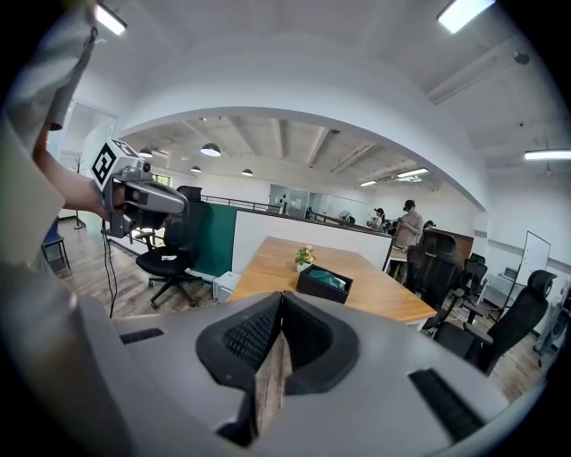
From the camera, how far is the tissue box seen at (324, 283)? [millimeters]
approximately 493 millimeters
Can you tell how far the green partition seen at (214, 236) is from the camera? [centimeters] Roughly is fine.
approximately 144 centimeters
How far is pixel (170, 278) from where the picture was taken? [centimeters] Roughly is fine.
approximately 114 centimeters
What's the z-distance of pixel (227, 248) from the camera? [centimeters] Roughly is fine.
approximately 145 centimeters
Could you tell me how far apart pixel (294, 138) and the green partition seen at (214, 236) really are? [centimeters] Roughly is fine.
approximately 487 centimeters
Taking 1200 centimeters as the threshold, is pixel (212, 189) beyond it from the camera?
no
